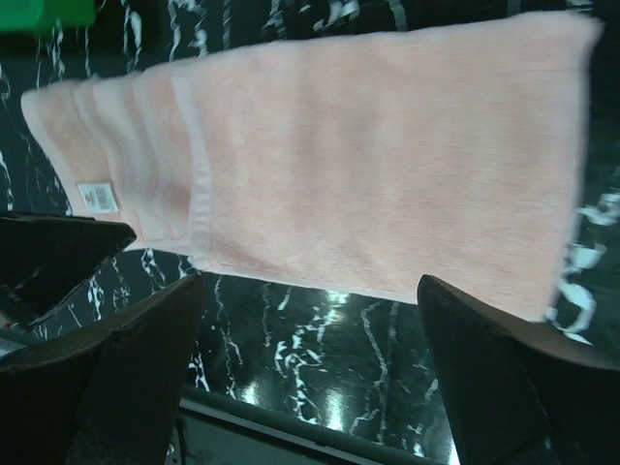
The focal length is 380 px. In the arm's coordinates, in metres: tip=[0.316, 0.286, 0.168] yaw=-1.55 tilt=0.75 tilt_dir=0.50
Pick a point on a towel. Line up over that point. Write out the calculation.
Towel: pixel (362, 164)
Where the gripper would land: (385, 225)
Error right in the picture ~ -0.016 m
Error up in the picture ~ 0.042 m
Picture right, in the arm's axes = (cos(yaw), sin(yaw)) = (cos(-1.55), sin(-1.55)) = (0.021, -1.000)
Picture up, in the arm's axes = (-sin(yaw), cos(yaw)) = (1.000, 0.021)
Move = error right * picture right + error up * picture up = -0.016 * (0.021, -1.000) + 0.042 * (1.000, 0.021) = (0.042, 0.017) m
Target = tip + move = (0.316, 0.286) + (0.042, 0.017) = (0.358, 0.303) m
Distance to move = sqrt(0.042**2 + 0.017**2) = 0.045 m
Lined up before the move (within 0.02 m)? 0.045 >= 0.02, so no
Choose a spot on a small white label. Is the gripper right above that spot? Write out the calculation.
Small white label: pixel (98, 196)
Where the gripper would land: (385, 225)
Error right in the picture ~ -0.291 m
Error up in the picture ~ 0.010 m
Picture right, in the arm's axes = (cos(yaw), sin(yaw)) = (cos(-1.55), sin(-1.55)) = (0.021, -1.000)
Picture up, in the arm's axes = (-sin(yaw), cos(yaw)) = (1.000, 0.021)
Move = error right * picture right + error up * picture up = -0.291 * (0.021, -1.000) + 0.010 * (1.000, 0.021) = (0.004, 0.291) m
Target = tip + move = (0.316, 0.286) + (0.004, 0.291) = (0.320, 0.577) m
Distance to move = sqrt(0.004**2 + 0.291**2) = 0.291 m
Lined up (within 0.02 m)? 0.291 >= 0.02, so no
